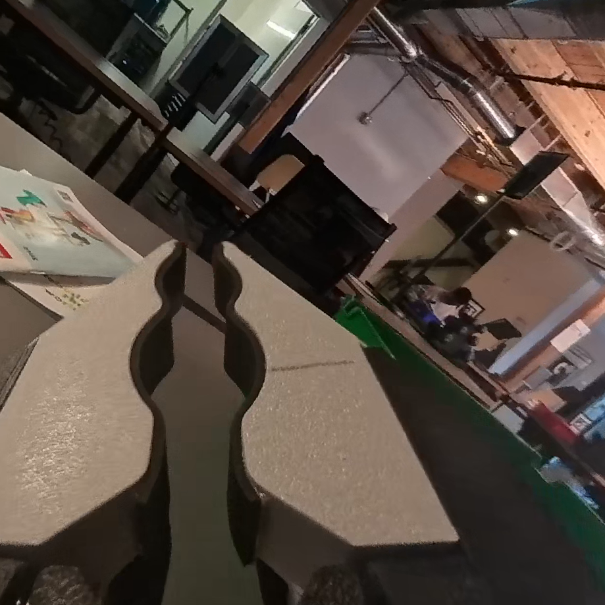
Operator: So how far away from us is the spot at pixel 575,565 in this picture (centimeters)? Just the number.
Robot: 7.0
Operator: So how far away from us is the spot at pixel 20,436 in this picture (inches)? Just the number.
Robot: 2.8
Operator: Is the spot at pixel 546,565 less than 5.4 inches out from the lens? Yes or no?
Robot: Yes
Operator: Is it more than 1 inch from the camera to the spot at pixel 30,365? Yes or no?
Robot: Yes
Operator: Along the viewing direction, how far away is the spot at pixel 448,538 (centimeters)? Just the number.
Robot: 7.0
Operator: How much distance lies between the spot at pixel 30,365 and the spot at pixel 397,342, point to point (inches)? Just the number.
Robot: 13.6
